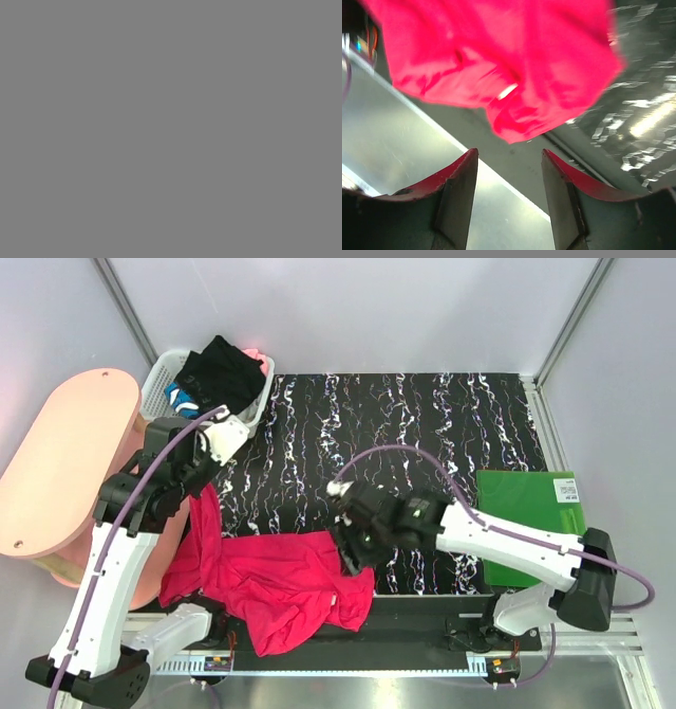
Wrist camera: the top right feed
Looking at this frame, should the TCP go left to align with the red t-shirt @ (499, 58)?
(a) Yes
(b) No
a
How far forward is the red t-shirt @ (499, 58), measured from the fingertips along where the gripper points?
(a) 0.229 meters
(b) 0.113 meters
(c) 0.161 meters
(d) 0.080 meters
c
